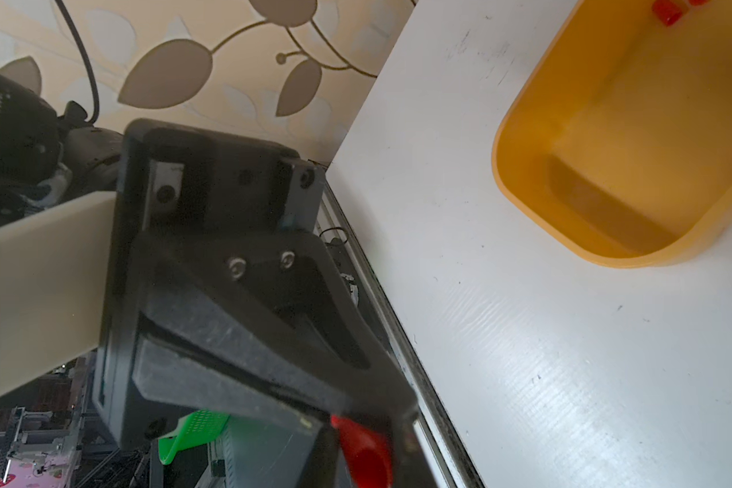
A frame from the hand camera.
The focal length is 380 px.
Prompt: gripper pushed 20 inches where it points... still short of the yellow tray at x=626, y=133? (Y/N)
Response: N

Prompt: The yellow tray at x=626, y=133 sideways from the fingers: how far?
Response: right by 8.3 inches

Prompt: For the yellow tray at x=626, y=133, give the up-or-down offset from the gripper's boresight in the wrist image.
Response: up by 0.6 inches

